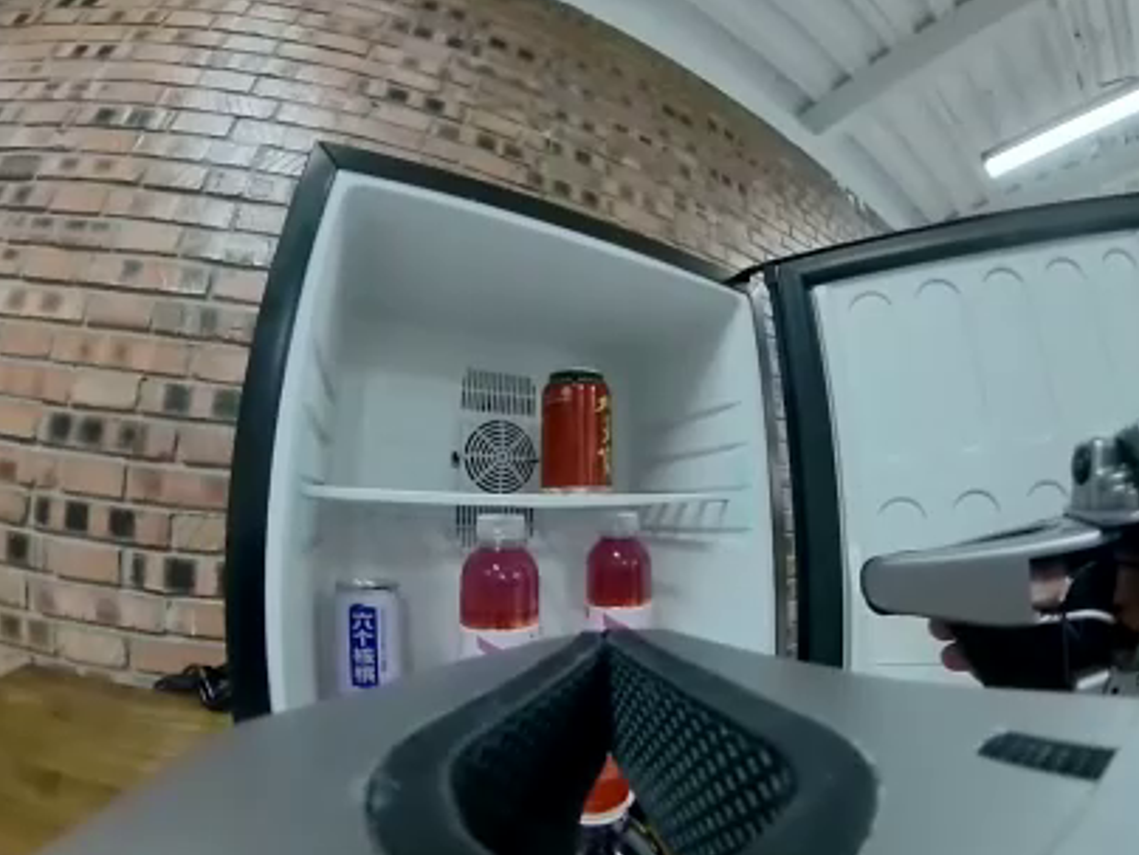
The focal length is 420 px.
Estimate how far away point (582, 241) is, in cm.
32.0
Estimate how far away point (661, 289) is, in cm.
38.8
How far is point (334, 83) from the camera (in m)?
0.616
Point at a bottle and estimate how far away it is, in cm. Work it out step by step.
Location: (500, 585)
Edge pixels: (460, 585), (537, 585)
Size in the image = 537 - 460 = 77 px
True size ≈ 5.9 cm
Depth = focal length · true size / size in the image = 420 · 5.9 / 77 = 32.2 cm
